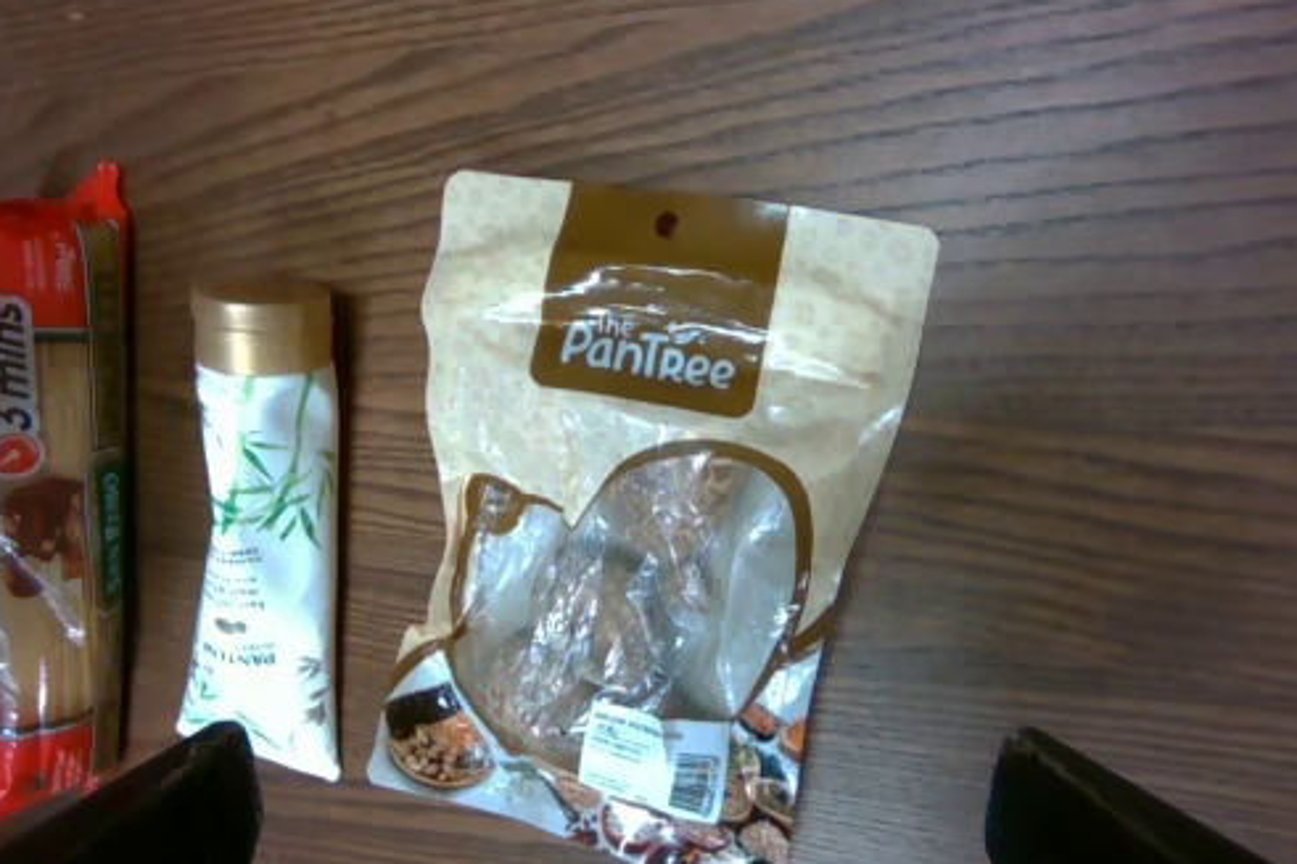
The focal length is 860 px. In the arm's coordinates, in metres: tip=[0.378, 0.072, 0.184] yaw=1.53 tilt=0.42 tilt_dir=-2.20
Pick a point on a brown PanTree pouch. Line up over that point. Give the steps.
Brown PanTree pouch: at (640, 490)
Where the gripper would land: (827, 462)
Error right in the picture ≈ -0.056 m
Error up in the picture ≈ -0.011 m
Picture right, in the arm's axes = (cos(yaw), sin(yaw)) = (cos(1.53), sin(1.53)) = (0.041, 0.999)
Picture up, in the arm's axes = (-sin(yaw), cos(yaw)) = (-0.999, 0.041)
Move = error right × picture right + error up × picture up = -0.056 × (0.041, 0.999) + (-0.011) × (-0.999, 0.041) = (0.009, -0.056) m
Goal = tip + move = (0.378, 0.072) + (0.009, -0.056) = (0.387, 0.016) m
Distance to move = √(0.009² + (-0.056)²) = 0.057 m
Already lined up (within 0.02 m)? 0.057 ≥ 0.02, so no
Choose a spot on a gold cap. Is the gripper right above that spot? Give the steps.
Gold cap: at (262, 328)
Where the gripper would land: (827, 462)
Error right in the picture ≈ -0.189 m
Error up in the picture ≈ 0.037 m
Picture right, in the arm's axes = (cos(yaw), sin(yaw)) = (cos(1.53), sin(1.53)) = (0.041, 0.999)
Picture up, in the arm's axes = (-sin(yaw), cos(yaw)) = (-0.999, 0.041)
Move = error right × picture right + error up × picture up = -0.189 × (0.041, 0.999) + 0.037 × (-0.999, 0.041) = (-0.045, -0.187) m
Goal = tip + move = (0.378, 0.072) + (-0.045, -0.187) = (0.333, -0.115) m
Distance to move = √((-0.045)² + (-0.187)²) = 0.192 m
Lined up (within 0.02 m)? 0.192 ≥ 0.02, so no
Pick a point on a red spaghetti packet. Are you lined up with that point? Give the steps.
Red spaghetti packet: at (25, 490)
Where the gripper would land: (827, 462)
Error right in the picture ≈ -0.318 m
Error up in the picture ≈ -0.030 m
Picture right, in the arm's axes = (cos(yaw), sin(yaw)) = (cos(1.53), sin(1.53)) = (0.041, 0.999)
Picture up, in the arm's axes = (-sin(yaw), cos(yaw)) = (-0.999, 0.041)
Move = error right × picture right + error up × picture up = -0.318 × (0.041, 0.999) + (-0.030) × (-0.999, 0.041) = (0.017, -0.319) m
Goal = tip + move = (0.378, 0.072) + (0.017, -0.319) = (0.395, -0.247) m
Distance to move = √(0.017² + (-0.319)²) = 0.319 m
Lined up (within 0.02 m)? 0.319 ≥ 0.02, so no
